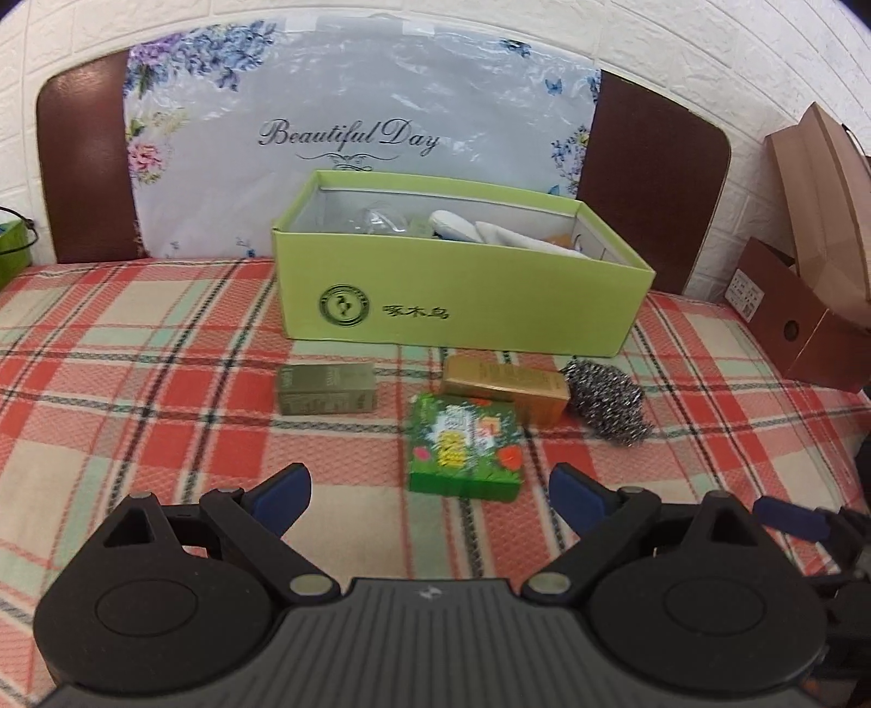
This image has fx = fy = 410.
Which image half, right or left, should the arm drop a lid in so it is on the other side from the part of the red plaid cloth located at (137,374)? Right.
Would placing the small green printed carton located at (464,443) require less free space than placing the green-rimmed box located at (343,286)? Yes.
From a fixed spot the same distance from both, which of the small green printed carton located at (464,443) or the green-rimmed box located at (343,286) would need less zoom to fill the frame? The green-rimmed box.
